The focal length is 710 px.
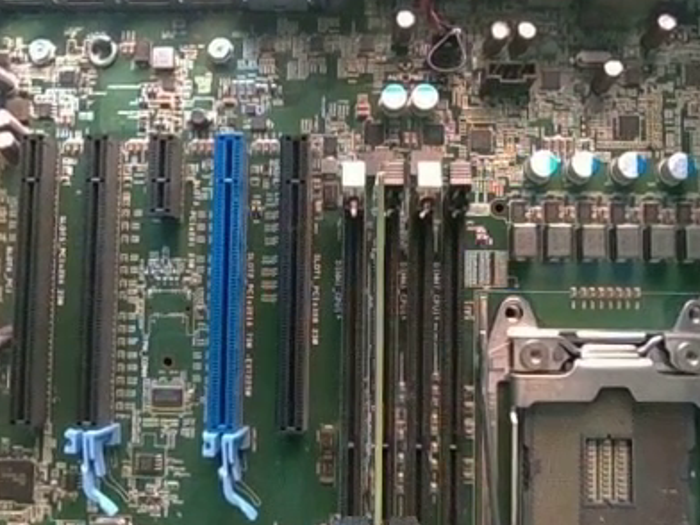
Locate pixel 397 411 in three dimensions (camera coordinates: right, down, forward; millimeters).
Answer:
(14, 46, 215)

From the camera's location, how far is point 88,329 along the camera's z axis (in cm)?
21.7

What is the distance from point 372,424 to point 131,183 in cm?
10.7

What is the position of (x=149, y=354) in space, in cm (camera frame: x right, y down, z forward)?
(-6.3, 2.9, 22.0)

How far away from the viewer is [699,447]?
0.212 m

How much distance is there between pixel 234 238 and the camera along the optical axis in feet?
0.703

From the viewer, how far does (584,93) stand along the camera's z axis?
22.3cm

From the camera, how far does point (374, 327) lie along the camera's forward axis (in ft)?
0.701

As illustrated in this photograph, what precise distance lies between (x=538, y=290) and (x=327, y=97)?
0.090 meters

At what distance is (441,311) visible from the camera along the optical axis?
8.54 inches

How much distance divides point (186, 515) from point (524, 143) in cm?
15.6

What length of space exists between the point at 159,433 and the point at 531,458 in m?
0.114

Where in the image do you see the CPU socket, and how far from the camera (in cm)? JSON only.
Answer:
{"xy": [608, 456], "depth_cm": 21.2}

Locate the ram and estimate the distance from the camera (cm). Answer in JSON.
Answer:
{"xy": [377, 366], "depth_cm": 21.2}

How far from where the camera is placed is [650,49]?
0.223 metres

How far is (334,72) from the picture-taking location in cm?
22.5
